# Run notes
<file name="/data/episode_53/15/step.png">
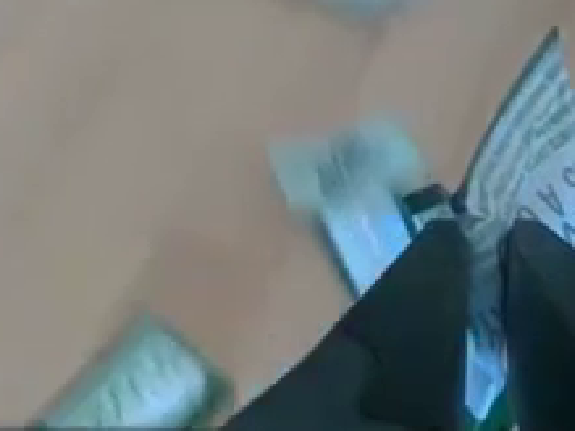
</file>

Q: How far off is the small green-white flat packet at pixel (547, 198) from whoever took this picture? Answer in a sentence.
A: From where the picture was taken, the small green-white flat packet at pixel (547, 198) is about 10.5 cm away.
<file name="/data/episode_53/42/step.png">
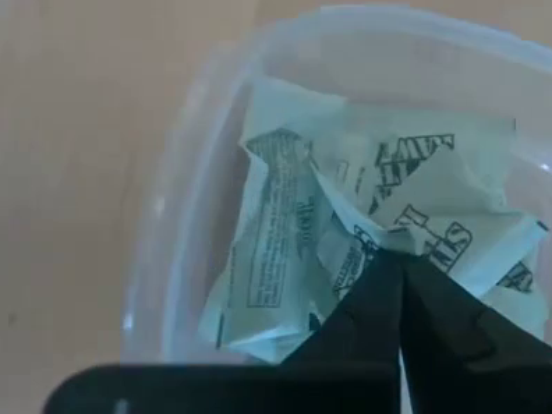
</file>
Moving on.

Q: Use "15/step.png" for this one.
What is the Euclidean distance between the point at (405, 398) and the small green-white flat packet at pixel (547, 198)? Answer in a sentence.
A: A string stretched from the point at (405, 398) to the small green-white flat packet at pixel (547, 198) would measure 5.0 cm.
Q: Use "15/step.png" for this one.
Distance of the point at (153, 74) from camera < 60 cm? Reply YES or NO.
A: YES.
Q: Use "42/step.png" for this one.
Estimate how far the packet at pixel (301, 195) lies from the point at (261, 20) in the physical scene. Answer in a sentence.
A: A straight line from the point at (261, 20) to the packet at pixel (301, 195) would be 4.6 cm long.
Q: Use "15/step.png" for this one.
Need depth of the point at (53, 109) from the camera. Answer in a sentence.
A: Seen from the camera, the point at (53, 109) lies at a depth of 34.4 cm.
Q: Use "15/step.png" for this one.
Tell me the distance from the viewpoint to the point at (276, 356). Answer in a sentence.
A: The point at (276, 356) sits 30.2 cm from the camera.
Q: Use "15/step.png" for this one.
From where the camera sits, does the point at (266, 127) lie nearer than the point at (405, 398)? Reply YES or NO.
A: NO.
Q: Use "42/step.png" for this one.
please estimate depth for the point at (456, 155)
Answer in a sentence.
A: The point at (456, 155) lies at roughly 11.1 cm from the camera.
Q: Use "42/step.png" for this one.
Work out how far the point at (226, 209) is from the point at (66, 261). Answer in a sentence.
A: The Euclidean distance from the point at (226, 209) to the point at (66, 261) measures 3.7 cm.
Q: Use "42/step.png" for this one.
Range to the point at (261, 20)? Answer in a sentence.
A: The depth of the point at (261, 20) is 11.6 cm.
